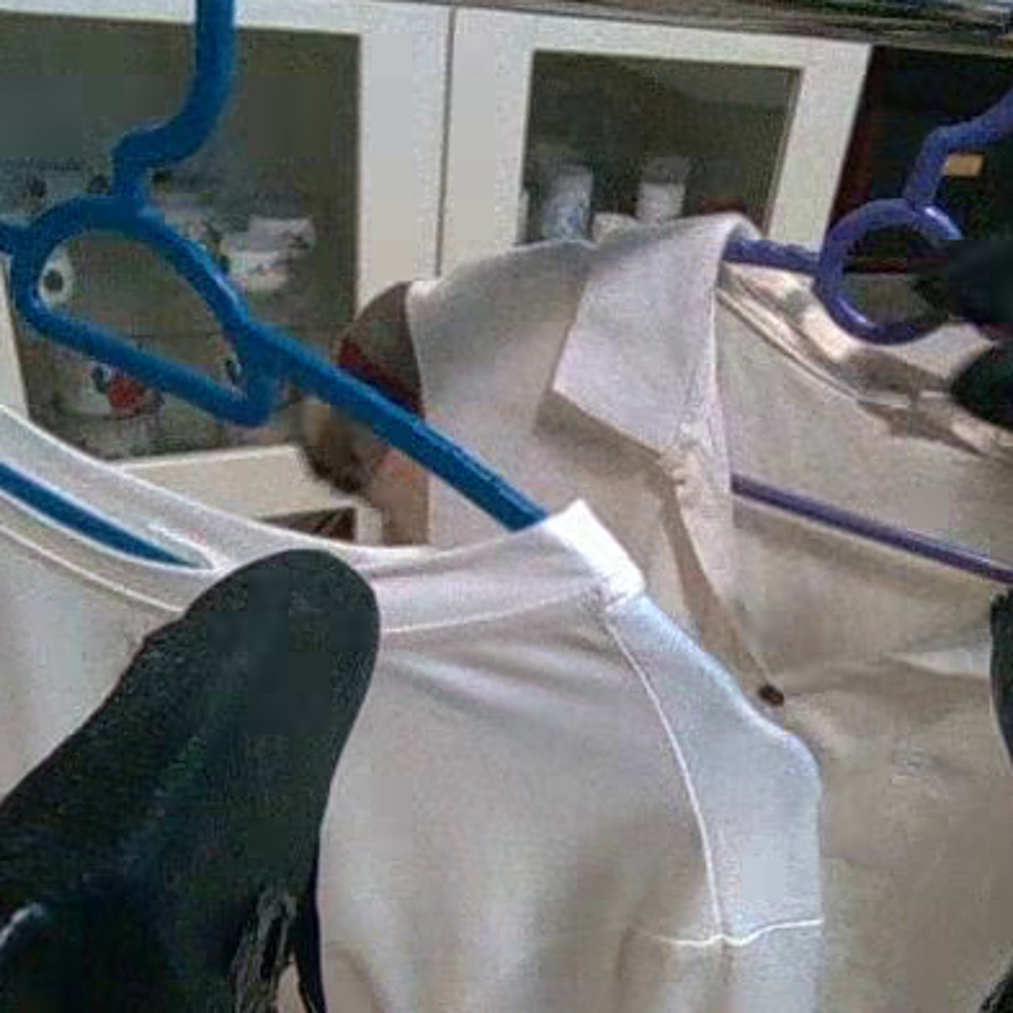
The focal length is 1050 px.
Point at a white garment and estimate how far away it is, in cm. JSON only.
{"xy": [568, 857], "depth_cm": 27.4}
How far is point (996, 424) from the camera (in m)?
0.259
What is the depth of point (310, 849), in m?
0.089
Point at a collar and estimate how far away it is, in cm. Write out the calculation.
Location: (643, 328)
Edge pixels: (612, 427), (683, 220)
Apparent span = sqrt((683 - 612)**2 + (427 - 220)**2) = 219 px
True span ~ 7.3 cm
Depth = focal length * true span / apparent span = 1050 * 7.3 / 219 = 35.0 cm
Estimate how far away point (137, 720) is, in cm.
7.1
